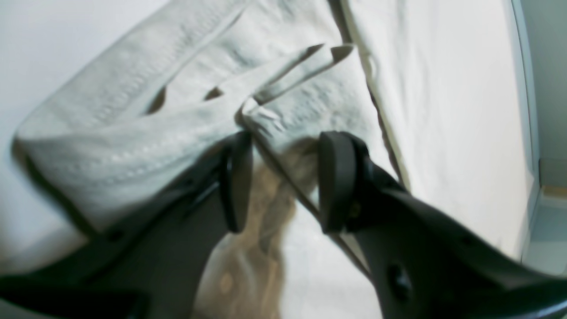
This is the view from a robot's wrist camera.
Question: What distance is point (264, 169) from the camera at? Give it in mm. Write numbers in words.
Answer: one hundred seventeen millimetres

Question: Checking: how far is point (20, 255) from my camera right now? Give it in mm. Write numbers in words.
Answer: seventy-three millimetres

Question: Check whether the distance from the camera to point (254, 149) exceeds 90 millimetres. True or false?
Answer: true

Question: what's the real distance point (87, 204) to point (20, 255)
Give it in mm. Write numbers in words.
Answer: twenty-five millimetres

Question: For this photo, is point (113, 124) or point (297, 261) closer to the camera?
Answer: point (113, 124)

Question: I'd like the distance from the camera to point (87, 204). Give it in mm. Write numbers in words.
Answer: seventy-six millimetres

